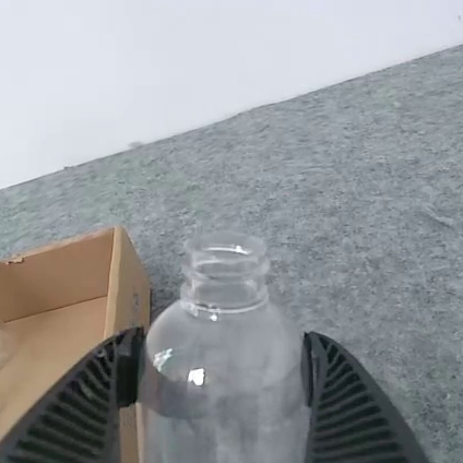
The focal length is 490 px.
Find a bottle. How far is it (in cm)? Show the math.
Location: (222, 392)
Opposite edges: (143, 368), (300, 368)
Span in the image = 300 - 143 = 157 px
Actual span ≈ 3.7 cm
Depth = focal length · actual span / span in the image = 490 · 3.7 / 157 = 11.5 cm
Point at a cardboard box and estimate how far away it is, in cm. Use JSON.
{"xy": [66, 296], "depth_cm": 32.6}
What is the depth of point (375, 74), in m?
0.475
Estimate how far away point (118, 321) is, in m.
0.243
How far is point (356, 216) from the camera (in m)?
0.334
